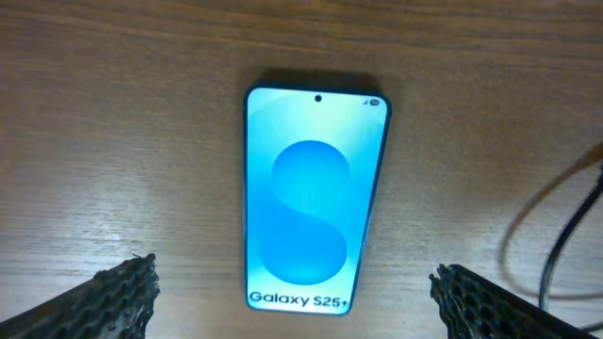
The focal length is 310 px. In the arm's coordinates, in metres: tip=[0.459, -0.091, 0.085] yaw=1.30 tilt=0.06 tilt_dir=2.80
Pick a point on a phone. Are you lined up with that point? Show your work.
Phone: at (315, 135)
Where the gripper would land: (300, 171)
Gap right in the picture ≈ 0.007 m
Gap up in the picture ≈ 0.022 m
Picture right, in the arm's axes = (cos(yaw), sin(yaw)) = (cos(1.30), sin(1.30)) = (0.267, 0.964)
Picture up, in the arm's axes = (-sin(yaw), cos(yaw)) = (-0.964, 0.267)
Move = gap right * picture right + gap up * picture up = 0.007 * (0.267, 0.964) + 0.022 * (-0.964, 0.267) = (-0.019, 0.013) m
New position = tip + move = (0.459, -0.091) + (-0.019, 0.013) = (0.440, -0.078) m
Length of the move = sqrt((-0.019)^2 + 0.013^2) = 0.023 m
Lined up (within 0.02 m)? 0.023 >= 0.02, so no
